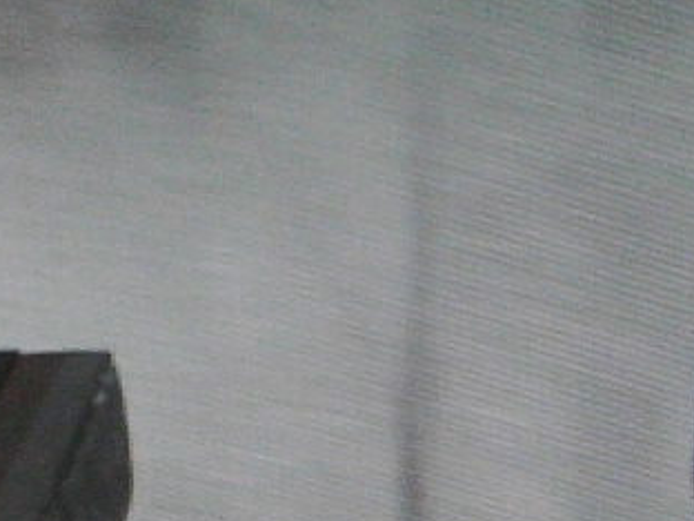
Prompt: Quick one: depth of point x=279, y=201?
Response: It's roughly 7.6 inches from the lens.

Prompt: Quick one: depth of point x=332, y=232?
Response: It's roughly 7.7 inches from the lens.

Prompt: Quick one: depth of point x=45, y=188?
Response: It's roughly 7.7 inches from the lens.

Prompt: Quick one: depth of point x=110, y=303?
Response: It's roughly 8.0 inches from the lens.

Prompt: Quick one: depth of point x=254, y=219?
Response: It's roughly 7.7 inches from the lens.

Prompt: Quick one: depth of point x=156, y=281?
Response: It's roughly 7.9 inches from the lens.

